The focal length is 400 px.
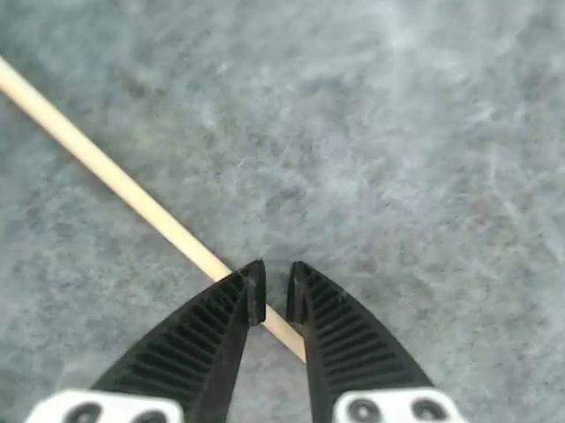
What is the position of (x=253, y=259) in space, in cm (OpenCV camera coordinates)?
(-1.2, 1.5, 12.4)

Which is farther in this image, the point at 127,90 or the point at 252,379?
the point at 252,379

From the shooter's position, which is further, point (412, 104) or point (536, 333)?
point (536, 333)

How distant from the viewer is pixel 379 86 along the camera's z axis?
4.09 inches

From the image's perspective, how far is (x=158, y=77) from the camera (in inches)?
4.04

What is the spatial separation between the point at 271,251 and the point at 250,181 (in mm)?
24

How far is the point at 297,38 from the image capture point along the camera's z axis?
99 millimetres

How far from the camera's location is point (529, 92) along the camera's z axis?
10.6 centimetres

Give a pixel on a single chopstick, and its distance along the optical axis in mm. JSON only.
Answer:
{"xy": [115, 173], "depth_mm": 111}

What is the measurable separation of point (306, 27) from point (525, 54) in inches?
2.22

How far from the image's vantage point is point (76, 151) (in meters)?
0.109

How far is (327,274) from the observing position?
12.7cm

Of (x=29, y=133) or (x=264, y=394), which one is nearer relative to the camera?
(x=29, y=133)

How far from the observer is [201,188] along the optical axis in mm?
114

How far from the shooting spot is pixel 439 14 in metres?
0.098

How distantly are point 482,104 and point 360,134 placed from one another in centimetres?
3.3

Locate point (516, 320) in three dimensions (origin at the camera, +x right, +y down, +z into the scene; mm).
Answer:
(77, 37, 135)

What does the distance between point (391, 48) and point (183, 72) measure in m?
0.053
